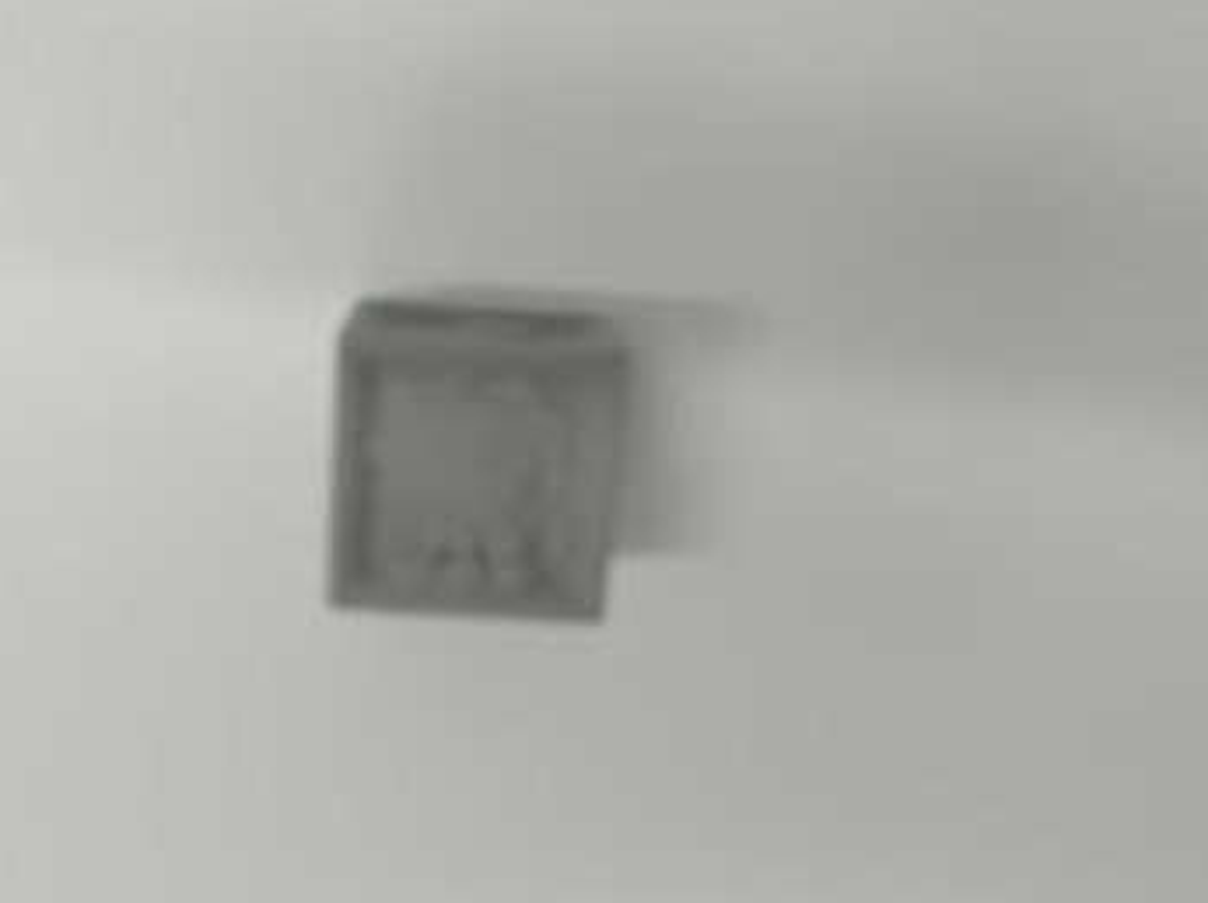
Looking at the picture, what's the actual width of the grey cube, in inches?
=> 2.1
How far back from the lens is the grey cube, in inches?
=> 13.2
